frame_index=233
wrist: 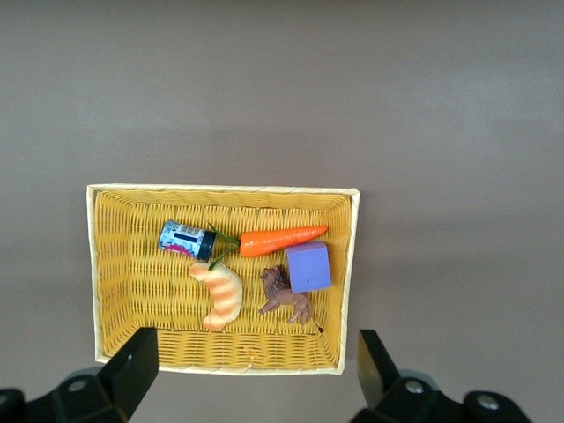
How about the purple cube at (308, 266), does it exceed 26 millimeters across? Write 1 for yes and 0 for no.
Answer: 1
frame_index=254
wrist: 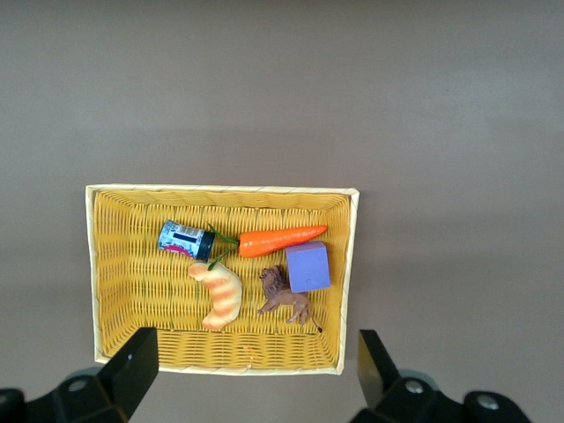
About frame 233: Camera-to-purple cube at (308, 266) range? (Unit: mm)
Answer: Approx. 505 millimeters.
